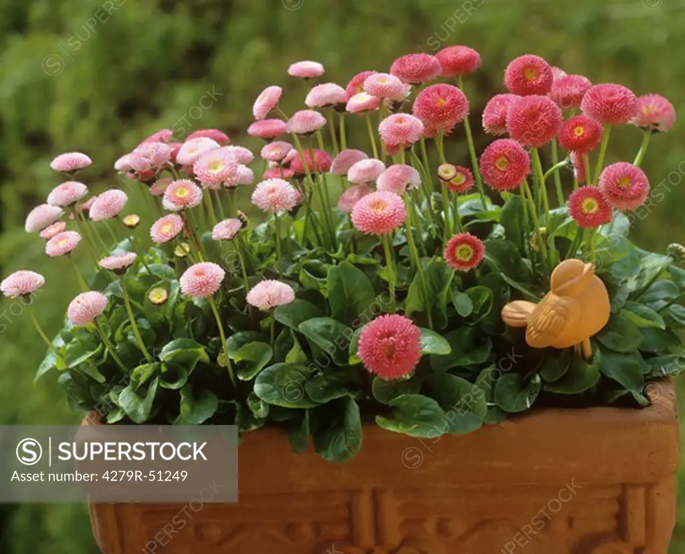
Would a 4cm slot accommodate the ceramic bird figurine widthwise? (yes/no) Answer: no
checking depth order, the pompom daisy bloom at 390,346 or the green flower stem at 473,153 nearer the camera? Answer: the pompom daisy bloom
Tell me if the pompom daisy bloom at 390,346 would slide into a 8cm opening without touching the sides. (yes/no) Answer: yes
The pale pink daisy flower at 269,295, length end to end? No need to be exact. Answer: 3cm
